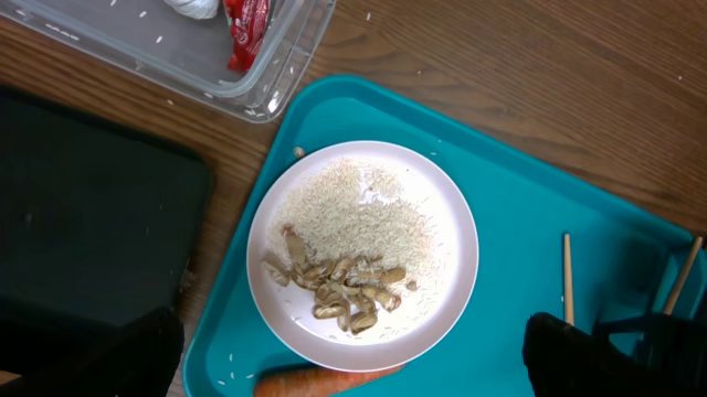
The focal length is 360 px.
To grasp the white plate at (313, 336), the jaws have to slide left.
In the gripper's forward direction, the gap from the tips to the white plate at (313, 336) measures 5.7 in.
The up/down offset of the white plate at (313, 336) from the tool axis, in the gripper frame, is 6.3 in down.
